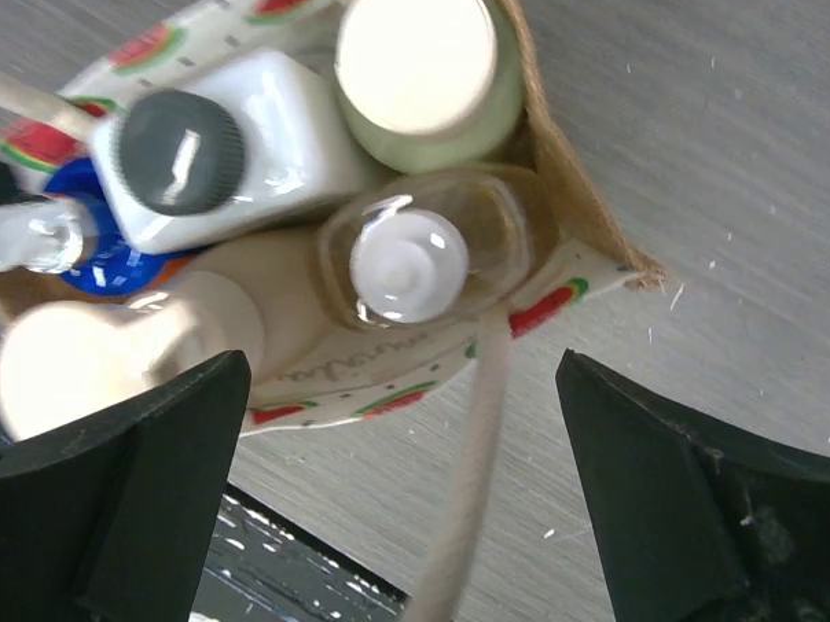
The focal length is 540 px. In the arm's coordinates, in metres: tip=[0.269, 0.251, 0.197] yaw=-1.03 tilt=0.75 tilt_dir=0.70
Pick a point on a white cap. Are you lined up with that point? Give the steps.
White cap: pixel (410, 265)
Where the gripper would land if lowered vertically: (425, 326)
Offset right in the picture ≈ 0.004 m
Offset up in the picture ≈ 0.028 m
Picture right, in the arm's axes = (cos(yaw), sin(yaw)) = (cos(-1.03), sin(-1.03)) = (0.515, -0.857)
Picture up, in the arm's axes = (-sin(yaw), cos(yaw)) = (0.857, 0.515)
Move = offset right × picture right + offset up × picture up = 0.004 × (0.515, -0.857) + 0.028 × (0.857, 0.515) = (0.026, 0.011) m
Target = tip + move = (0.269, 0.251) + (0.026, 0.011) = (0.295, 0.262) m
Length of the move = √(0.026² + 0.011²) = 0.028 m
Lined up (within 0.02 m)? 0.028 ≥ 0.02, so no
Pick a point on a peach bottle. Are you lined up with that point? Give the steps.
Peach bottle: pixel (101, 361)
Where the gripper would land if lowered vertically: (425, 326)
Offset right in the picture ≈ -0.070 m
Offset up in the picture ≈ 0.005 m (as if seen from straight overhead; perspective puts the point's pixel below the landing spot)
Picture right, in the arm's axes = (cos(yaw), sin(yaw)) = (cos(-1.03), sin(-1.03)) = (0.515, -0.857)
Picture up, in the arm's axes = (-sin(yaw), cos(yaw)) = (0.857, 0.515)
Move = offset right × picture right + offset up × picture up = -0.070 × (0.515, -0.857) + 0.005 × (0.857, 0.515) = (-0.032, 0.063) m
Target = tip + move = (0.269, 0.251) + (-0.032, 0.063) = (0.237, 0.314) m
Length of the move = √((-0.032)² + 0.063²) = 0.071 m
Lined up (within 0.02 m)? 0.071 ≥ 0.02, so no
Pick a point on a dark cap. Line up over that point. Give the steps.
Dark cap: pixel (183, 153)
Where the gripper would land if lowered vertically: (425, 326)
Offset right in the picture ≈ -0.061 m
Offset up in the picture ≈ 0.059 m
Picture right, in the arm's axes = (cos(yaw), sin(yaw)) = (cos(-1.03), sin(-1.03)) = (0.515, -0.857)
Picture up, in the arm's axes = (-sin(yaw), cos(yaw)) = (0.857, 0.515)
Move = offset right × picture right + offset up × picture up = -0.061 × (0.515, -0.857) + 0.059 × (0.857, 0.515) = (0.019, 0.083) m
Target = tip + move = (0.269, 0.251) + (0.019, 0.083) = (0.288, 0.334) m
Length of the move = √(0.019² + 0.083²) = 0.085 m
Already lined up (within 0.02 m)? 0.085 ≥ 0.02, so no
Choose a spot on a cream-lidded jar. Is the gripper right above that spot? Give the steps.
Cream-lidded jar: pixel (417, 45)
Where the gripper would land if lowered vertically: (425, 326)
Offset right in the picture ≈ 0.002 m
Offset up in the picture ≈ 0.089 m
Picture right, in the arm's axes = (cos(yaw), sin(yaw)) = (cos(-1.03), sin(-1.03)) = (0.515, -0.857)
Picture up, in the arm's axes = (-sin(yaw), cos(yaw)) = (0.857, 0.515)
Move = offset right × picture right + offset up × picture up = 0.002 × (0.515, -0.857) + 0.089 × (0.857, 0.515) = (0.077, 0.044) m
Target = tip + move = (0.269, 0.251) + (0.077, 0.044) = (0.346, 0.295) m
Length of the move = √(0.077² + 0.044²) = 0.089 m
Lined up (within 0.02 m)? 0.089 ≥ 0.02, so no
